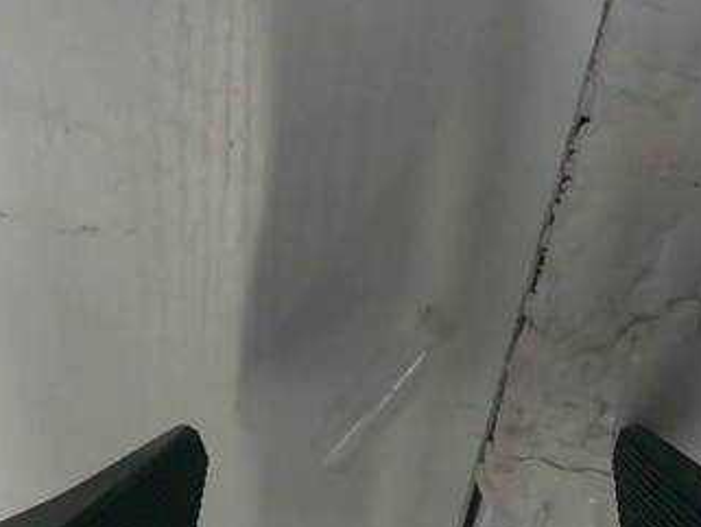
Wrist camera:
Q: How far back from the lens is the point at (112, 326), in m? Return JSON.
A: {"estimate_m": 0.164}
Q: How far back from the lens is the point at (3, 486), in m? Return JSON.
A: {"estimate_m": 0.192}
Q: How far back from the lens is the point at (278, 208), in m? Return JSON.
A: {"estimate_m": 0.144}
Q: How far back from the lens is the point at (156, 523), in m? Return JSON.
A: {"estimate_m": 0.125}
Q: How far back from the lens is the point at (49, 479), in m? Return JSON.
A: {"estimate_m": 0.188}
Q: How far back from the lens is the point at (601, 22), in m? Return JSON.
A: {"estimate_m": 0.119}
